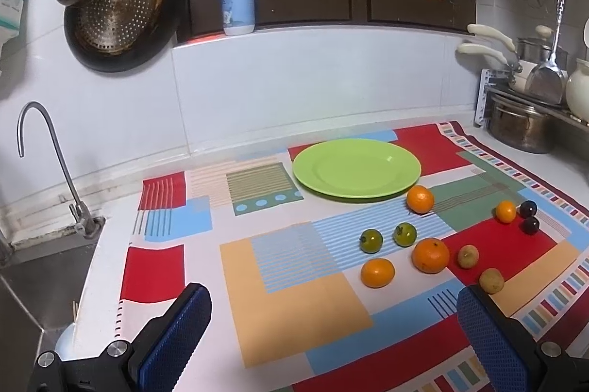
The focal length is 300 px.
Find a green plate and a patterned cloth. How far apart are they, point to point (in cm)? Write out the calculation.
Green plate: at (357, 168), depth ~ 51.4 cm
Patterned cloth: at (289, 309), depth ~ 28.0 cm
Gap in the image plane ~ 18.4 cm
Depth gap = 51.4 - 28.0 = 23.4 cm
Straight-line distance = sqrt(gap in the image plane**2 + depth gap**2) = sqrt(18.4**2 + 23.4**2) = 29.8 cm
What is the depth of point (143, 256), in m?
0.325
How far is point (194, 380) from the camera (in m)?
0.206
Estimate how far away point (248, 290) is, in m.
0.300
